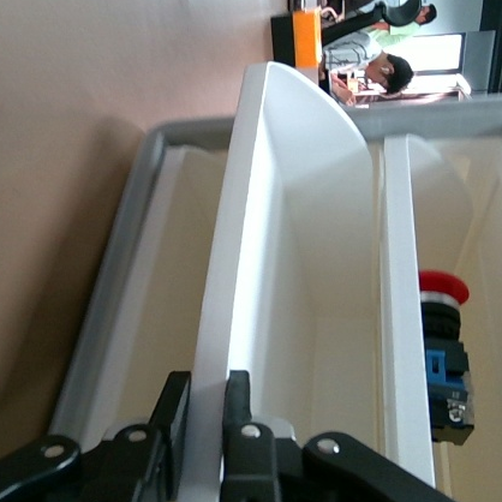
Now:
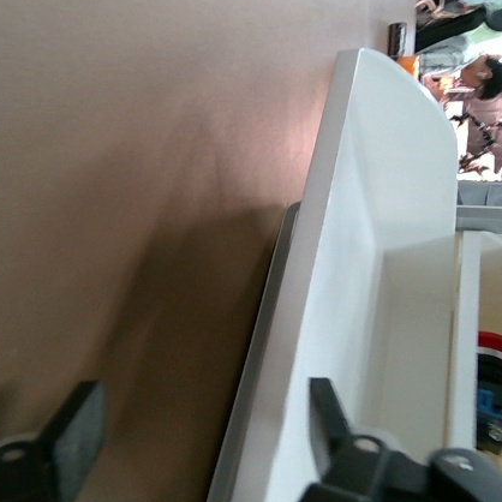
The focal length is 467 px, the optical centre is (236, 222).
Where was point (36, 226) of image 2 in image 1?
out of view
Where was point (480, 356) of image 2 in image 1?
[424, 304]
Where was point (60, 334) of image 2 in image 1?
out of view
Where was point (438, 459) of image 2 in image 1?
on the gripper
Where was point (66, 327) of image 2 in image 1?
out of view
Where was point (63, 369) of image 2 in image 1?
out of view
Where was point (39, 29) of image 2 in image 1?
out of view
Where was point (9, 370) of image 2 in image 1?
out of view
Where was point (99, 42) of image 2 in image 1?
out of view
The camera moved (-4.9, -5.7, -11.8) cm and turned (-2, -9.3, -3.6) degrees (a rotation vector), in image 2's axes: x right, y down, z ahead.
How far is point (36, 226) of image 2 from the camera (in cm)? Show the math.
Match in image 1: out of view, so can't triangulate
Estimated depth ≈ 16.4 cm
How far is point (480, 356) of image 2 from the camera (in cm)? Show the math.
Match in image 1: (424, 304)
Lens distortion: small
Corrected for the turn = (424, 304) rotated by (2, 9.3, 3.6) degrees = (512, 308)
Parallax in y = 308 − 356 = -48 px
Pixels from centre = 308 − 222 = 86 px
Depth = (focal length × move down − pixels from centre × move ahead) ÷ parallax = (467 × (-5.7) − 86 × (-11.8)) ÷ (-48) = (-2661.9 − (-1014.8)) ÷ (-48) = -1647.1 ÷ (-48) = 34.3 cm
